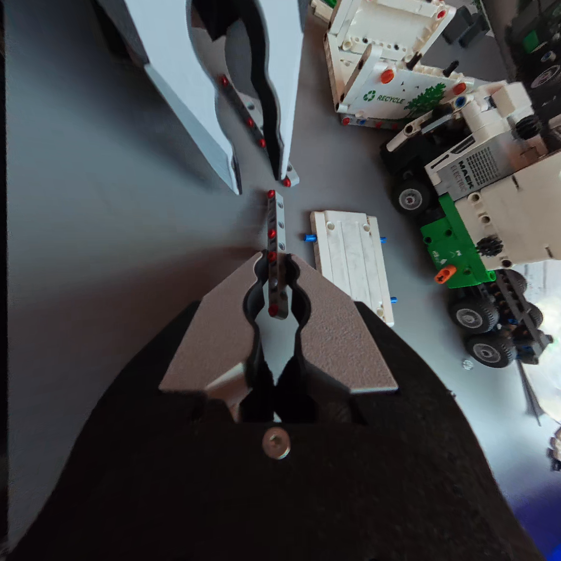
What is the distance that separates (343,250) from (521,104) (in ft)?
0.44

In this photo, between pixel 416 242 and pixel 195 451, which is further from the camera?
pixel 416 242

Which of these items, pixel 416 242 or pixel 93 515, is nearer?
pixel 93 515

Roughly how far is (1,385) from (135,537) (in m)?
0.12

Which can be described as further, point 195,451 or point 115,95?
point 115,95

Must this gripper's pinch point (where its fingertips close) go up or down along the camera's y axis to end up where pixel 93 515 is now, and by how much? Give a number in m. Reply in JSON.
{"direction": "down", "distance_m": 0.055}

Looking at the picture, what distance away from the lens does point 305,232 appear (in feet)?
0.55

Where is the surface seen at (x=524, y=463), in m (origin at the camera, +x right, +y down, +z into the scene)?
(0.219, 0.164, 0.211)

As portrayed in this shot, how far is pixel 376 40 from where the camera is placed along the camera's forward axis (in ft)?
0.67

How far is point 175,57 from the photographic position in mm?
94

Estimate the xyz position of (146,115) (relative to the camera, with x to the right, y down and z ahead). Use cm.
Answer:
(-8.1, -9.9, 14.2)

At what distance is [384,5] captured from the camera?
7.01 inches

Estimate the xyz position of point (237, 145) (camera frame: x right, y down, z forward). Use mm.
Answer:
(-29, -92, 161)

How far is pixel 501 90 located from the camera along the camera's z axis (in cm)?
14.1

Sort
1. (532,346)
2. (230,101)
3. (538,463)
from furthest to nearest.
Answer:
(538,463)
(532,346)
(230,101)

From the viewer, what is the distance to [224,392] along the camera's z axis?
0.07 meters

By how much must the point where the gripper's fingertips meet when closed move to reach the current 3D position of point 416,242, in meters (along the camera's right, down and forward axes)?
(0.121, -0.019, 0.056)

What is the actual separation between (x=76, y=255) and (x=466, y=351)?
0.29m

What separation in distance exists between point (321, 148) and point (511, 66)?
369 mm

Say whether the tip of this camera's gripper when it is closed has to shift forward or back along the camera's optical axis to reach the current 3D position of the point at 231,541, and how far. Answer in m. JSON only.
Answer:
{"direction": "back", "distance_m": 0.114}

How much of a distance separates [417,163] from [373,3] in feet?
0.40

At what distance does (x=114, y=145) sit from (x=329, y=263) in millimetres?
146

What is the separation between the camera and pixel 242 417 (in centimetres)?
13.2

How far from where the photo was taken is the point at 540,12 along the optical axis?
29.3cm

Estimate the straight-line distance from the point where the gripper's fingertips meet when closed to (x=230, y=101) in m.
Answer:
0.12

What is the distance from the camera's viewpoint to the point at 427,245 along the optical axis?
0.21 meters

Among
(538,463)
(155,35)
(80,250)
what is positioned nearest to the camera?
(155,35)
